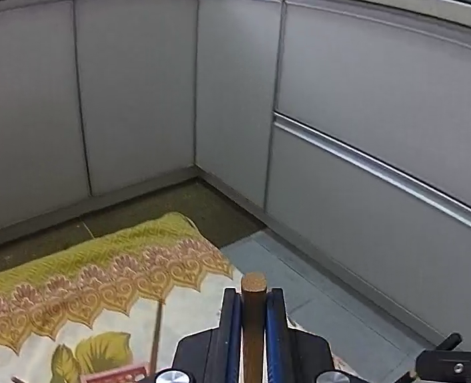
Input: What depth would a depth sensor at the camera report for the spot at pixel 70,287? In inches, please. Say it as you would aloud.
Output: Twenty-five inches
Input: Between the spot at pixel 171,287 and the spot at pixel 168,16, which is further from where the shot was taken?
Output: The spot at pixel 168,16
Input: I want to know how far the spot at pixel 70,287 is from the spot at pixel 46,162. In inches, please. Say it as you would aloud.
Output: Twenty-five inches
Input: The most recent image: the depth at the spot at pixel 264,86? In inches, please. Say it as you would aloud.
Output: Forty-three inches
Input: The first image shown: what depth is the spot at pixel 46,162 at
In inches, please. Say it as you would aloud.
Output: Forty-five inches
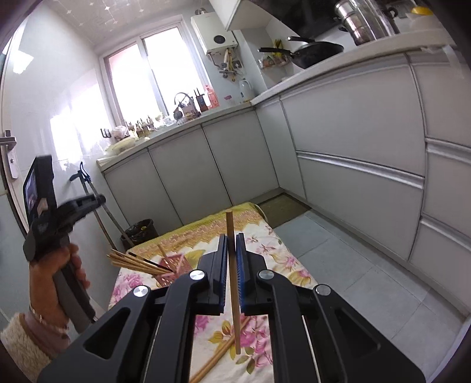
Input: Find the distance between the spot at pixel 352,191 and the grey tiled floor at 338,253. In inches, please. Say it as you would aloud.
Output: Twelve inches
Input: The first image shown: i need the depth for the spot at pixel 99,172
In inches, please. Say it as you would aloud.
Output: Fifty inches
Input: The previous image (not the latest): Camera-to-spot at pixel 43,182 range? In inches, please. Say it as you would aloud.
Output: Forty-six inches
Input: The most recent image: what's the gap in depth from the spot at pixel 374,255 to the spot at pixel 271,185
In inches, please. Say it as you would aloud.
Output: Thirty-three inches
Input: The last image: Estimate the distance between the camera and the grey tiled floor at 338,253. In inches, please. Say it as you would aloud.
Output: Twenty-eight inches
